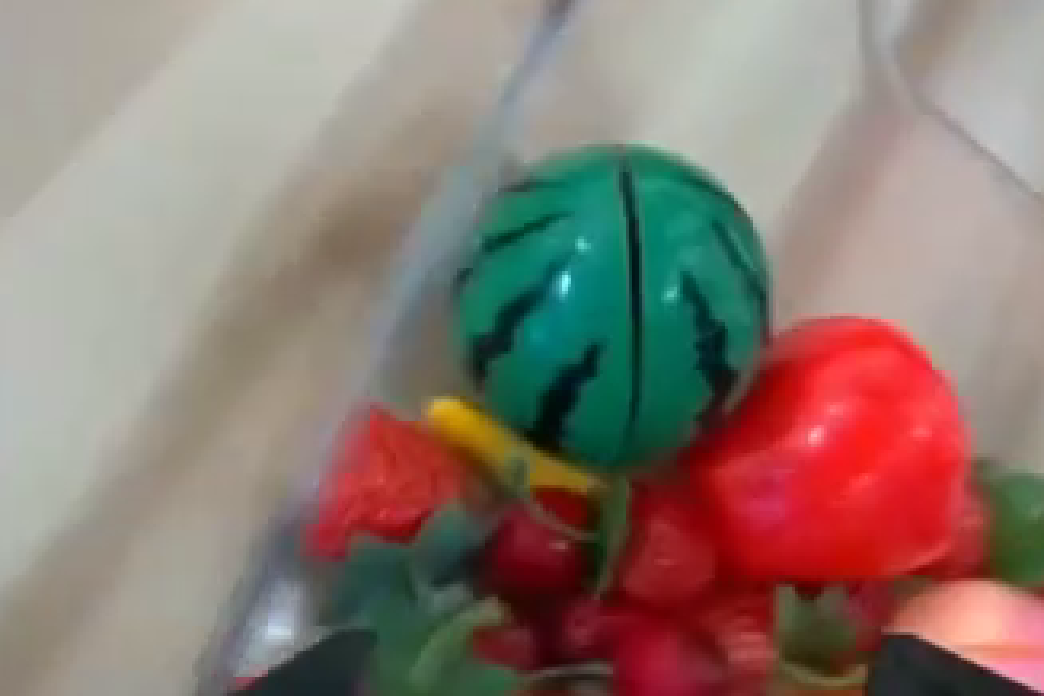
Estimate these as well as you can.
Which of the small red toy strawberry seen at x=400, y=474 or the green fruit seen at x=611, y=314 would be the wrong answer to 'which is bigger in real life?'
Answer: the small red toy strawberry
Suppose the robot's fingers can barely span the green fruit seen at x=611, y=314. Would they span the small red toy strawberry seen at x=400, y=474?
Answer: yes
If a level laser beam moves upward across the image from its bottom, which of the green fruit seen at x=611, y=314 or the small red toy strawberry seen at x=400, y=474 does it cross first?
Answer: the small red toy strawberry
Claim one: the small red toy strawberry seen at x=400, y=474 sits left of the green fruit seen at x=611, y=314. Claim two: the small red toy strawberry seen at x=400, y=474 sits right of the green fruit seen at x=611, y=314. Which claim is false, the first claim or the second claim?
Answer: the second claim
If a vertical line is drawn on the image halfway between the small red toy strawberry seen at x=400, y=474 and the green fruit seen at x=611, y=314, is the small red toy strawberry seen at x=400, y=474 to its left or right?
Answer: left
